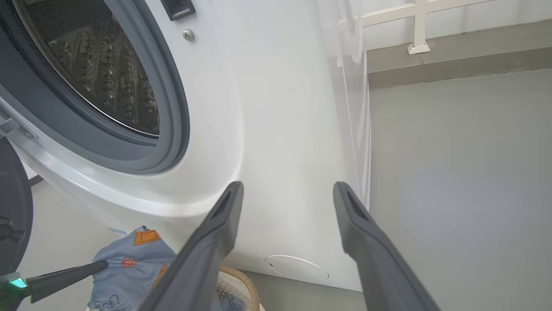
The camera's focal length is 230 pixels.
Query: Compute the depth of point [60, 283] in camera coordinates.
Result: 9.2 inches
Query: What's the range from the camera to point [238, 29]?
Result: 5.1 inches
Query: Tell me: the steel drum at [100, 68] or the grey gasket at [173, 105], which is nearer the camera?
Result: the grey gasket
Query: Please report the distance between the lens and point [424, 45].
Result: 29.7 inches
